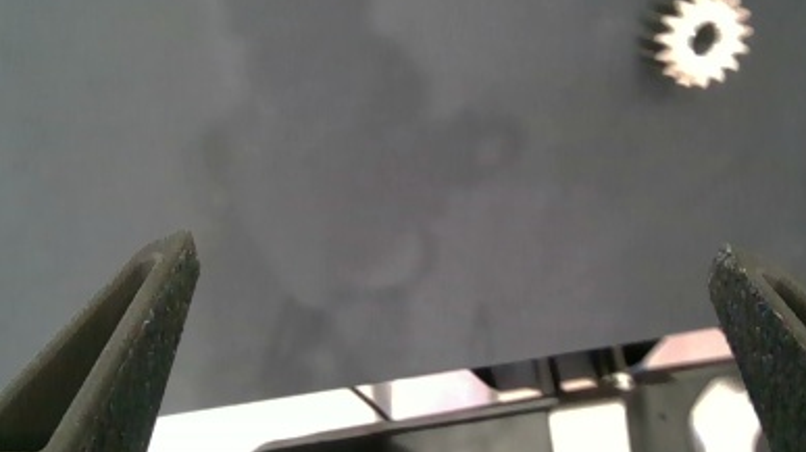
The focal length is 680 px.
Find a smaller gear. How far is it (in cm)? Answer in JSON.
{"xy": [700, 40], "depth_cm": 31.4}
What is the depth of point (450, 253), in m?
0.362
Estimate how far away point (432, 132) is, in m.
0.334
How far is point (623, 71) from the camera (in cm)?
33.1
